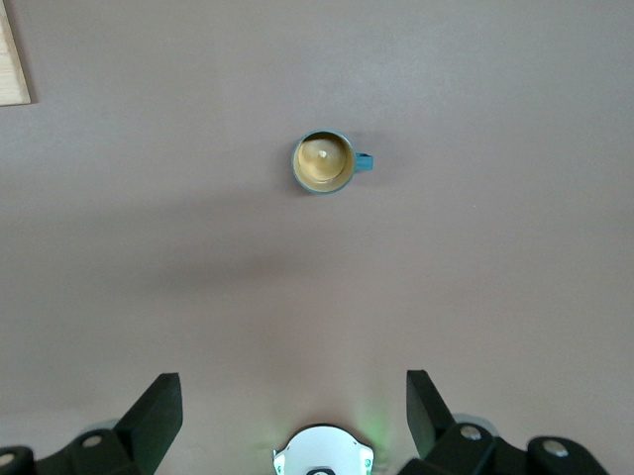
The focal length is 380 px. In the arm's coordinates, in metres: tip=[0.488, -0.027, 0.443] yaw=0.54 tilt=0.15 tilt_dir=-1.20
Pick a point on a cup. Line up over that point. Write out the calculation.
Cup: at (324, 162)
Spot straight below the gripper: (316, 202)
Error right in the image ~ 0.012 m
Error up in the image ~ 0.061 m
Image right, in the arm's axes = (cos(yaw), sin(yaw)) = (cos(0.54), sin(0.54)) = (0.858, 0.514)
Image up, in the arm's axes = (-sin(yaw), cos(yaw)) = (-0.514, 0.858)
Move = error right * image right + error up * image up = 0.012 * (0.858, 0.514) + 0.061 * (-0.514, 0.858) = (-0.021, 0.059) m
Goal = tip + move = (0.488, -0.027) + (-0.021, 0.059) = (0.467, 0.032) m
Distance to move = sqrt((-0.021)**2 + 0.059**2) = 0.063 m
Already lined up (within 0.02 m)? 0.063 >= 0.02, so no
